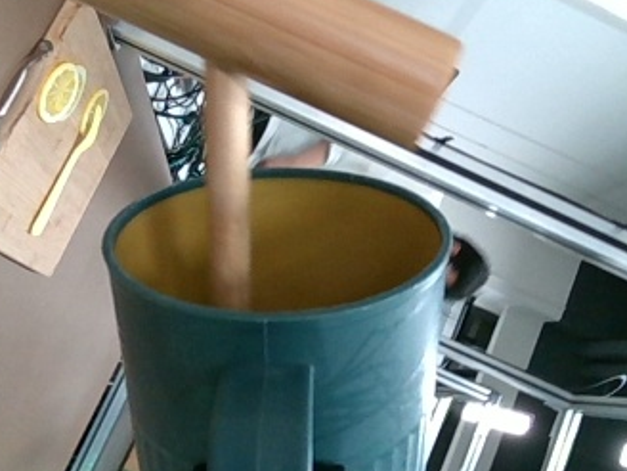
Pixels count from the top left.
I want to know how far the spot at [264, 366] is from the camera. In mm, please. 140 mm
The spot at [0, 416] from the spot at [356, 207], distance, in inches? 39.9 in
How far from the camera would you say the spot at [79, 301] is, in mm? 1226 mm
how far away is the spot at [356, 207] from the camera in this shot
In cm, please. 20.4 cm
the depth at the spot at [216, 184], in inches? 6.6 in
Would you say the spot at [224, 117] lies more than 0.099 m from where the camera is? yes
